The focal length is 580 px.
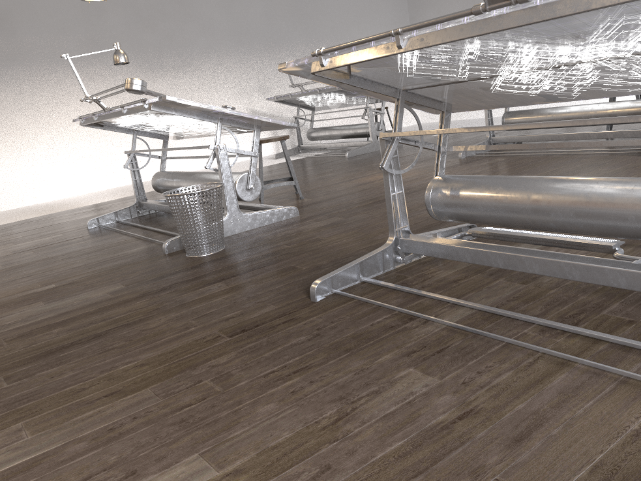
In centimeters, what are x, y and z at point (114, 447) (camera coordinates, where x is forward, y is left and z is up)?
(144, 51, -51)

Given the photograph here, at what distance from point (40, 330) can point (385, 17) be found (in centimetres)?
989

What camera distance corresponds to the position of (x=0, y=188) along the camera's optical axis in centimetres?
733

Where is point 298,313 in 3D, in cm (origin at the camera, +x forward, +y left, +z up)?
(214, 8, -27)

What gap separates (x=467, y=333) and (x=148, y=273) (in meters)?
1.88

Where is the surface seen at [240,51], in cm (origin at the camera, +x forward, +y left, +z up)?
(911, 127, 302)

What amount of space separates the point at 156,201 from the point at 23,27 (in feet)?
13.8

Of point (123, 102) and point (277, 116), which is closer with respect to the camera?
point (123, 102)

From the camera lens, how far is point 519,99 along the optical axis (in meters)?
2.28

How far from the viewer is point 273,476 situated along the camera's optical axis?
123 centimetres

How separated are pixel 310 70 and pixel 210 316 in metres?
1.02

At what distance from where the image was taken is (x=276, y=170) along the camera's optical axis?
7.14m

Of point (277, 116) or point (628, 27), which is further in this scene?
point (277, 116)

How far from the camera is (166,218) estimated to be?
4.73 metres

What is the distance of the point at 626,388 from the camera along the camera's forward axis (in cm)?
135

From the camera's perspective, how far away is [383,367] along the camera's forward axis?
5.35 feet

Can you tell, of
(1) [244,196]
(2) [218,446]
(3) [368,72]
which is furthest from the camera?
(1) [244,196]

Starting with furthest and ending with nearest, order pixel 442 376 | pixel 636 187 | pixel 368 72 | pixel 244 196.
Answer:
pixel 244 196, pixel 368 72, pixel 636 187, pixel 442 376

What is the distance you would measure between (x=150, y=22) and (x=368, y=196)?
558 centimetres

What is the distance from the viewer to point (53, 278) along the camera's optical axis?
10.8 feet

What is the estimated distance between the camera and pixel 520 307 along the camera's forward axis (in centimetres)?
188

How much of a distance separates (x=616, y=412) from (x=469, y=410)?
309mm

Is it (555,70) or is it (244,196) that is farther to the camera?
(244,196)
